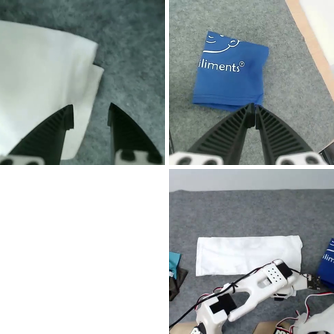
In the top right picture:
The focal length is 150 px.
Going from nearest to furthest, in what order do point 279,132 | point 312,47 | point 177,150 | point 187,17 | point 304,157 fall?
point 304,157 → point 279,132 → point 177,150 → point 187,17 → point 312,47

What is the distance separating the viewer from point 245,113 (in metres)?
0.121

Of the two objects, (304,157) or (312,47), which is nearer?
(304,157)

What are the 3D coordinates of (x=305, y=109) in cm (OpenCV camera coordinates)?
(13.3, 6.7, 37.7)

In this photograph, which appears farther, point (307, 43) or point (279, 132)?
point (307, 43)

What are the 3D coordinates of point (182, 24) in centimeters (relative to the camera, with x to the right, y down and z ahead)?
(-15.2, -12.8, 35.9)

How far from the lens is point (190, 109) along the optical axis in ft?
1.033

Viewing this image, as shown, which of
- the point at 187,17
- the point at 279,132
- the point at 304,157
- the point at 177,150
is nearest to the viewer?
the point at 304,157

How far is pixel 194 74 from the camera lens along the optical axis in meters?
0.327

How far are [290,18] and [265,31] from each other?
0.101 m

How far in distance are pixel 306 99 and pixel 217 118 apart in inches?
8.77

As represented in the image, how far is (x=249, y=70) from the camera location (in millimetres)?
334

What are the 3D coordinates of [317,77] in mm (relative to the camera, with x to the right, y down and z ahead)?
(183, -13, 418)

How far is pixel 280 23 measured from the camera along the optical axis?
1.425 ft

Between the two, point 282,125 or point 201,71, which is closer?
point 282,125

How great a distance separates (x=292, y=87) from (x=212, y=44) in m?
0.211

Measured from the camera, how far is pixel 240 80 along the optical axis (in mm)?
323

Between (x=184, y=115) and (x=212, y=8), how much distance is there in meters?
0.260

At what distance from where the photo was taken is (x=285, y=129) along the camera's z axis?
0.321 feet

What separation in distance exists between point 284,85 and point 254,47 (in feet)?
0.387

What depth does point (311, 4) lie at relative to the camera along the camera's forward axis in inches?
18.67

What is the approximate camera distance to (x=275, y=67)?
0.389m

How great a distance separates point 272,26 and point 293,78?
0.158m
